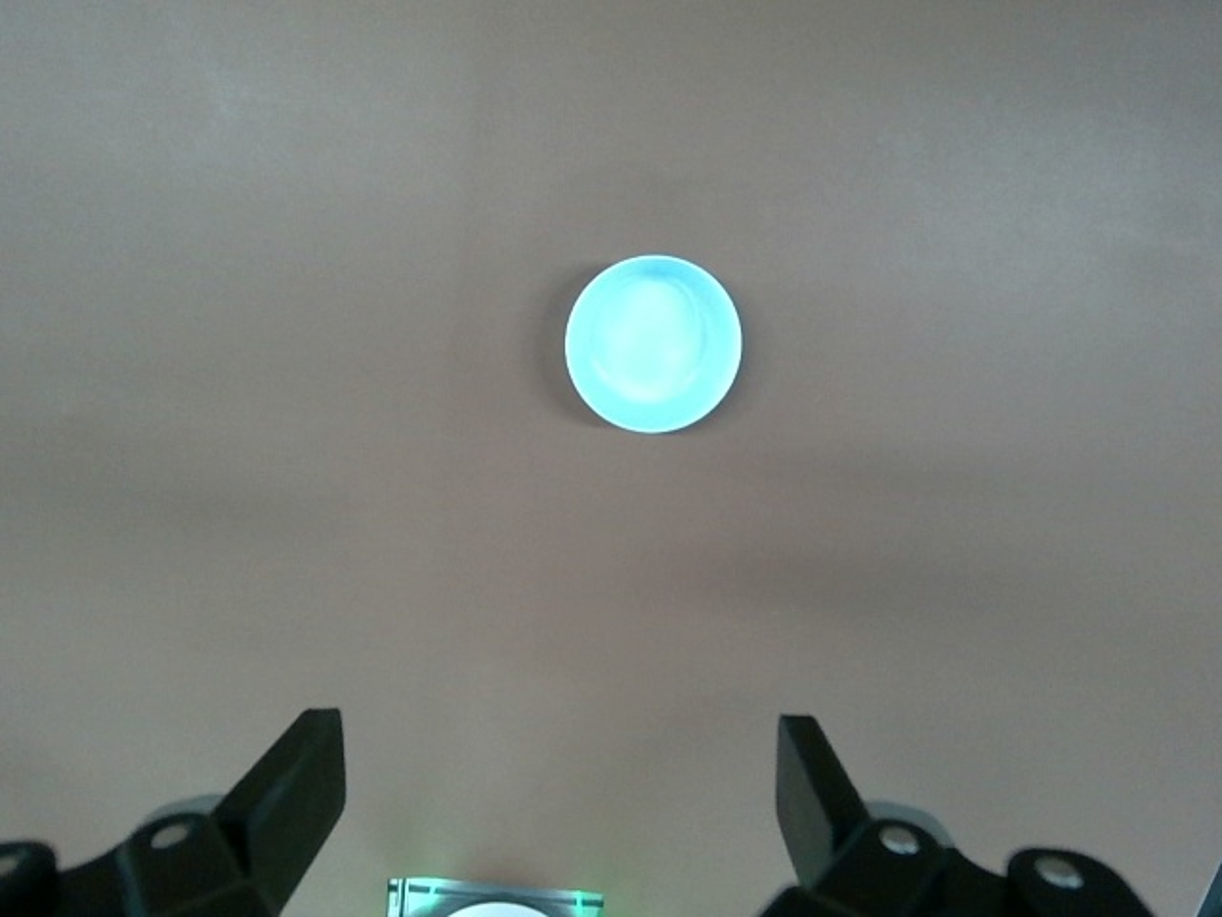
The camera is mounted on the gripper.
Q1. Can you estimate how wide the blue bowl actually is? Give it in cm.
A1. 12.0

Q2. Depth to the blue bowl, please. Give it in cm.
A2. 53.4

